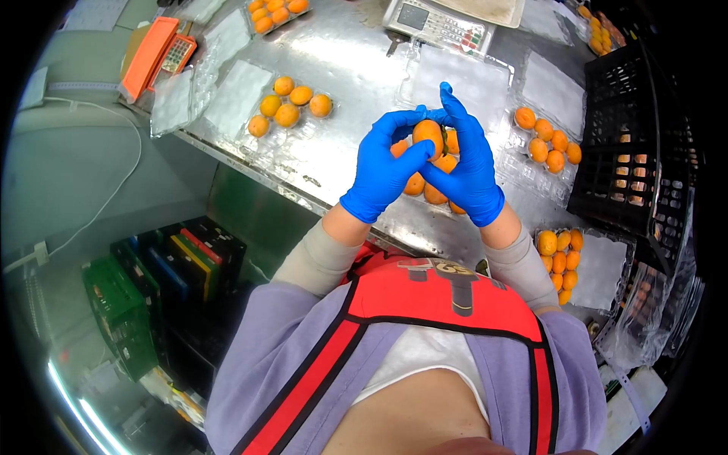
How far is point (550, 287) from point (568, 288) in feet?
0.931

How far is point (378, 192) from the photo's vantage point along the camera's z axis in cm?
26.3

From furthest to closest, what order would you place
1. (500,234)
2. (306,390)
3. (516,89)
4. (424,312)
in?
(516,89) > (500,234) > (424,312) > (306,390)

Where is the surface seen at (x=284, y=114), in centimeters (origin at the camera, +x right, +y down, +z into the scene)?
(-14.4, -22.5, 42.7)

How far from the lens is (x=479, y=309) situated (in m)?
0.207

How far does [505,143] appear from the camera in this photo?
1.300ft

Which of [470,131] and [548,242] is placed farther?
[548,242]

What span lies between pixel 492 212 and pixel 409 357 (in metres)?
0.194

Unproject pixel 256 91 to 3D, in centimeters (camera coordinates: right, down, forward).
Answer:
(-23.4, -31.5, 45.8)

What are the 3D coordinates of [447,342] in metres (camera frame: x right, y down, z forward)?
(0.091, 0.116, 0.194)

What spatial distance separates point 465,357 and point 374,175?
213 mm

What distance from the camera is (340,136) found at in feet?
1.536

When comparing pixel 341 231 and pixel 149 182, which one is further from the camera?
pixel 149 182

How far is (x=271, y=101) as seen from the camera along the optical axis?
1.371 feet

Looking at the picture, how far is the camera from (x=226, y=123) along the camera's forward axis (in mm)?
493

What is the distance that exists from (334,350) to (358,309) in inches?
1.90

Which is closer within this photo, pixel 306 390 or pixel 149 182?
pixel 306 390

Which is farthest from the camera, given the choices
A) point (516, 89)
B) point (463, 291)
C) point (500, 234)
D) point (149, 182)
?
point (149, 182)

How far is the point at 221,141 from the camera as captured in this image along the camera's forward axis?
0.508m

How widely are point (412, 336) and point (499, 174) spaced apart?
39.8 centimetres

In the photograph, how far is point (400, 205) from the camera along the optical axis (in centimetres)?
47.9

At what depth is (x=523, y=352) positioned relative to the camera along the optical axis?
0.156 m

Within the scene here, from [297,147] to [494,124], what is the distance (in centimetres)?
42.7
